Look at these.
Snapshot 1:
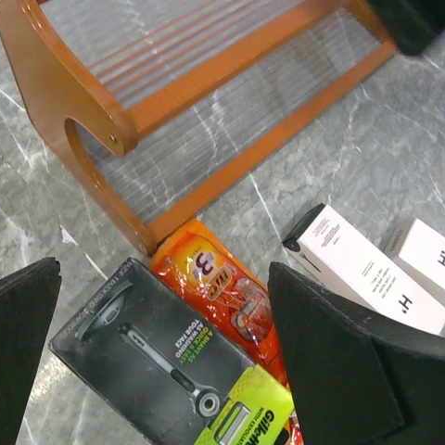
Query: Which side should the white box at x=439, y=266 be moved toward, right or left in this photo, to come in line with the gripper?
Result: left
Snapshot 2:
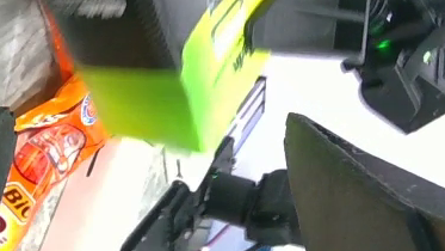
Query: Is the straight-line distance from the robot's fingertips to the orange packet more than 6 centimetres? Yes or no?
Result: Yes
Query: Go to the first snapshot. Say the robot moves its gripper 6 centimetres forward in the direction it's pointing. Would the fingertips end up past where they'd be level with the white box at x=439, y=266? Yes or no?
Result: No
